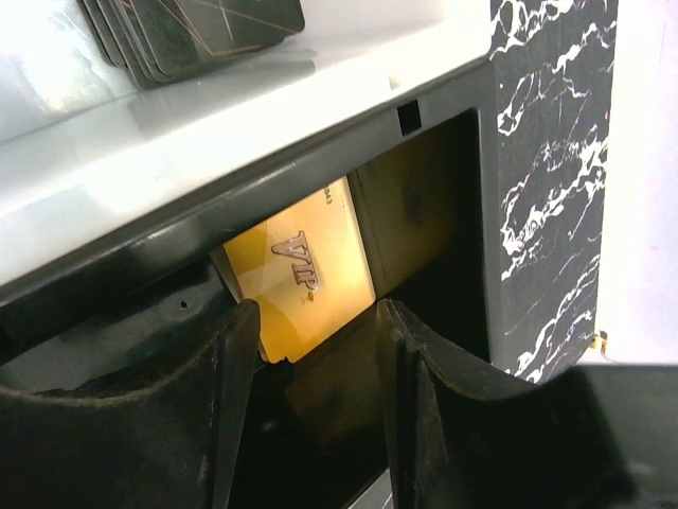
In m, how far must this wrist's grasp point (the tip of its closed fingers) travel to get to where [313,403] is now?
0.048

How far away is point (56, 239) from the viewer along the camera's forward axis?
0.202 ft

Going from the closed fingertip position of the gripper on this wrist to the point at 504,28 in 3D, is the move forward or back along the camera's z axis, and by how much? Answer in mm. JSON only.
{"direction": "forward", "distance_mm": 80}

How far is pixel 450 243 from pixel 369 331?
0.227ft

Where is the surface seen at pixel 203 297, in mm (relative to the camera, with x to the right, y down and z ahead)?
(-52, 15, 159)

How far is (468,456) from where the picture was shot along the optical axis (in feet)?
0.187

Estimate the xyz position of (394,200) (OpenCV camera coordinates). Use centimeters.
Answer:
(2.1, -2.2, 15.8)

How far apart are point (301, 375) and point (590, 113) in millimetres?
301

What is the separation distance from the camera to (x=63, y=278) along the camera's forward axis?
0.062 m

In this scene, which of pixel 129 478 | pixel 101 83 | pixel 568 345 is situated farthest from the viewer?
pixel 568 345

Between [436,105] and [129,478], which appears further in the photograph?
[436,105]

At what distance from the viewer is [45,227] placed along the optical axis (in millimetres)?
60

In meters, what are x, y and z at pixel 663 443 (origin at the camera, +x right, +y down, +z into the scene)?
(0.024, 0.014, 0.031)

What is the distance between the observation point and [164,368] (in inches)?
3.21

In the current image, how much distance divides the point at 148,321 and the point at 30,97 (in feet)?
0.255

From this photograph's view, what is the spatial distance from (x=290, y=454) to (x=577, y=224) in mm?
328

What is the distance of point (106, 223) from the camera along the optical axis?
0.214 ft

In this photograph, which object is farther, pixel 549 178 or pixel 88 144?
pixel 549 178

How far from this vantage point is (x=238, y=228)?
0.252 ft

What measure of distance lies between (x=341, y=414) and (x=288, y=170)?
0.379 ft

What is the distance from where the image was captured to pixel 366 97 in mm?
89

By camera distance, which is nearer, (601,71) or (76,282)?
(76,282)

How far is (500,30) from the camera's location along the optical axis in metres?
0.228

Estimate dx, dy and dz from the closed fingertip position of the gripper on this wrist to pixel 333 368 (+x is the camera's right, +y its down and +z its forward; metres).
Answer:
(0.005, 0.032, 0.034)

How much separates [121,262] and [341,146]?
4.7cm

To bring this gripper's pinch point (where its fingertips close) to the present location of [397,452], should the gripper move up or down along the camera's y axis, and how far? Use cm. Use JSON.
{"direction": "down", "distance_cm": 2.9}

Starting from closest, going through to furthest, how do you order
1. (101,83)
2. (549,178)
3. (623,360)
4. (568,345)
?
(101,83) → (549,178) → (568,345) → (623,360)
